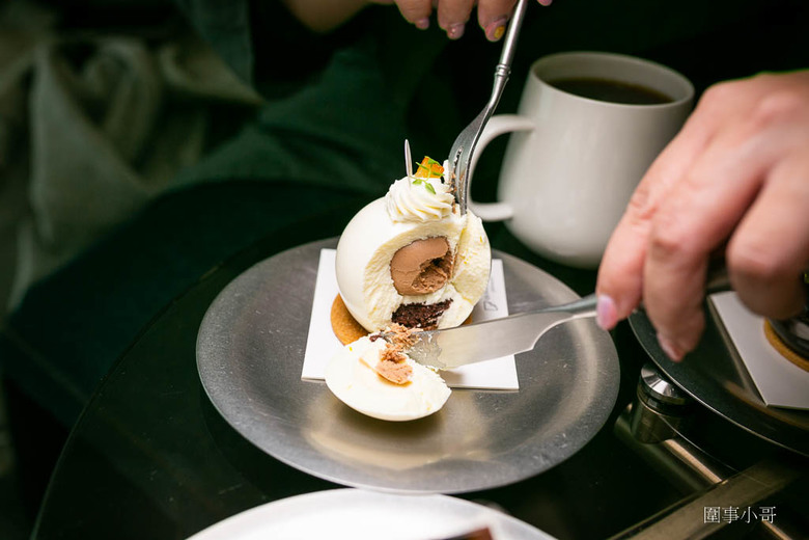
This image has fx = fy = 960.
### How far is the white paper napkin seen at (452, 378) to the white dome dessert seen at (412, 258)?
approximately 6.0 centimetres

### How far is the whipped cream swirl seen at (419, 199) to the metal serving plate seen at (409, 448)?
approximately 11.0 centimetres

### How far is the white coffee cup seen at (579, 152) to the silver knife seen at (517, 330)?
approximately 11.7 centimetres

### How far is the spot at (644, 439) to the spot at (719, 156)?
approximately 13.0 centimetres

